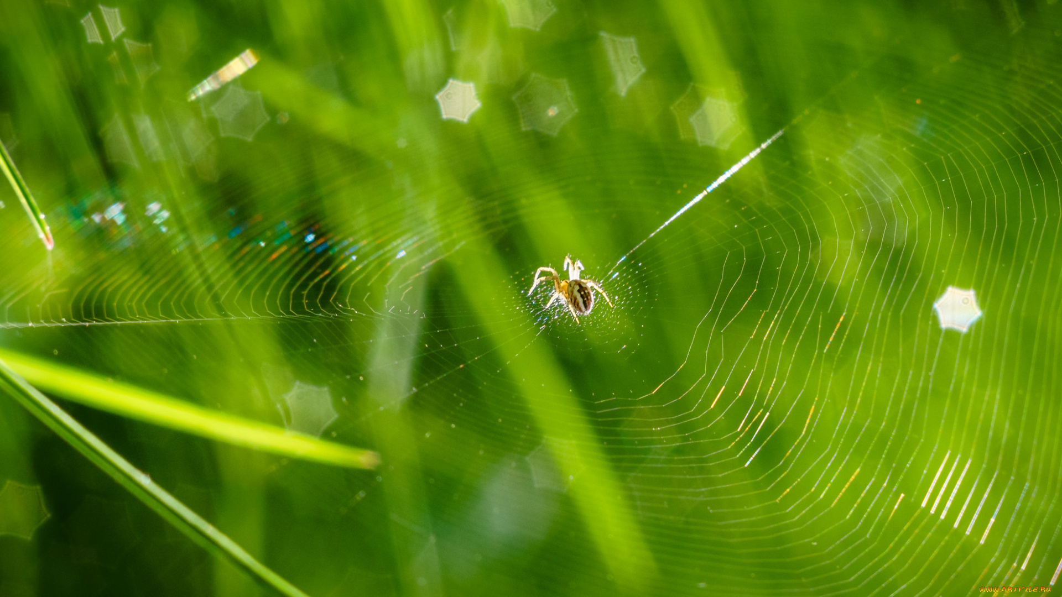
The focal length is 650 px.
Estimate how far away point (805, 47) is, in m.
0.08
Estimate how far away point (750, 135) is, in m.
0.08
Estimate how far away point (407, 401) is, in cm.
6.6
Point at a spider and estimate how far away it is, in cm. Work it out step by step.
Position in the image: (571, 288)
Endpoints: (536, 270), (614, 307)
Size in pixels = √((614 - 536)² + (307 - 270)²) = 86 px
Real size ≈ 1.1 cm
Distance from the camera = focal length × real size / size in pixels = 650 × 1.1 / 86 = 8.3 cm
